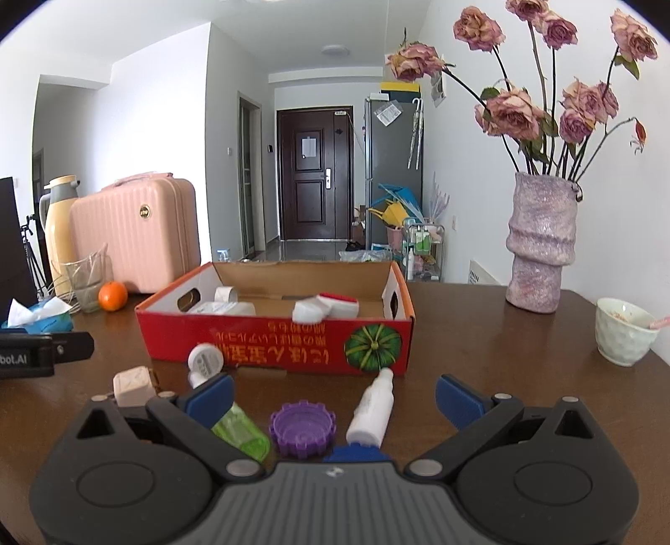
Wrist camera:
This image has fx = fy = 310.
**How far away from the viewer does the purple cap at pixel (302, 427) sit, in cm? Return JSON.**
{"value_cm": 23.7}

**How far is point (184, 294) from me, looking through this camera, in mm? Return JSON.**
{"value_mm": 458}

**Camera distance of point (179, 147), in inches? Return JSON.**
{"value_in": 95.2}

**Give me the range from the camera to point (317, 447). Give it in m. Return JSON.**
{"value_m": 0.221}

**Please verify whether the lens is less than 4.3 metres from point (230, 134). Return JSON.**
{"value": true}

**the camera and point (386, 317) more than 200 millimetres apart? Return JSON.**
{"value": true}

